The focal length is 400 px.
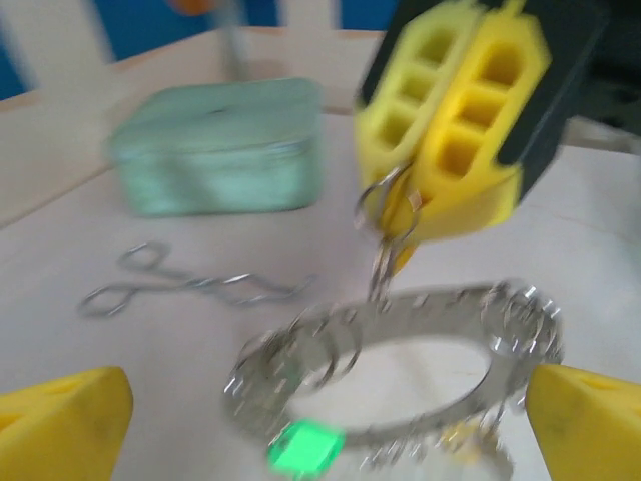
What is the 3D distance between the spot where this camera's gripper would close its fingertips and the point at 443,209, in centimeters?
5.4

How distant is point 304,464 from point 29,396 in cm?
11.0

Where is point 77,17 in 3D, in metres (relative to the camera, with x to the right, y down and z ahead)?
(-0.346, -0.316, 0.554)

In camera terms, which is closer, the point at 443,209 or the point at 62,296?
the point at 443,209

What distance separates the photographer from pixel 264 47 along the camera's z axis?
798 mm

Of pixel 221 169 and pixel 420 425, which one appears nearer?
pixel 420 425

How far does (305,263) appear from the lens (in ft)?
1.34

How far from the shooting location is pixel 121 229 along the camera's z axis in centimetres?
47.8

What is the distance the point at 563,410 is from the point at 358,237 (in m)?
0.36

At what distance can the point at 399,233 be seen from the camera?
11.2 cm

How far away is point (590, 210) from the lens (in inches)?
17.47

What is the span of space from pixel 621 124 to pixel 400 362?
22.9 cm

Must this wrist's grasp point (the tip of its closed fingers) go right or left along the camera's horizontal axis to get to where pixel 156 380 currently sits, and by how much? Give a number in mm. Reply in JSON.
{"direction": "left", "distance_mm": 132}

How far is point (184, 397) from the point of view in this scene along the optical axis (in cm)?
29.9

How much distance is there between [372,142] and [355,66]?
686 millimetres

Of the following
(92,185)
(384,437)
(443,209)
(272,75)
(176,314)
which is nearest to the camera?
(443,209)

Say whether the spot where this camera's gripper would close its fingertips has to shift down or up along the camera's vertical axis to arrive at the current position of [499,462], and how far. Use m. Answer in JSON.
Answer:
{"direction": "down", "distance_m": 0.107}

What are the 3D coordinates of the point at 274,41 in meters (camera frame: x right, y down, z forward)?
(-0.092, -0.395, 0.780)

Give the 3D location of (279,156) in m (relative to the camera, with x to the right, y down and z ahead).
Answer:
(-0.046, -0.093, 0.440)

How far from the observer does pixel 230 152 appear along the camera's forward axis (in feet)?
1.45

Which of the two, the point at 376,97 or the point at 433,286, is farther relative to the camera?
the point at 433,286

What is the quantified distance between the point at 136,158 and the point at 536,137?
446mm

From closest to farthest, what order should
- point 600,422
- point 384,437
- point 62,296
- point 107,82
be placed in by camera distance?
point 600,422
point 384,437
point 62,296
point 107,82

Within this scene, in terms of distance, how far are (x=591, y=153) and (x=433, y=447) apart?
1.602ft

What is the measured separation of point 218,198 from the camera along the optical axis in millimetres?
473

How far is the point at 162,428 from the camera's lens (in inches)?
11.05

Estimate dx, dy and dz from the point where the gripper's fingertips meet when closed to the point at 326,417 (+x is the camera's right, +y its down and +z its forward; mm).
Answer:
(2, 92, 186)
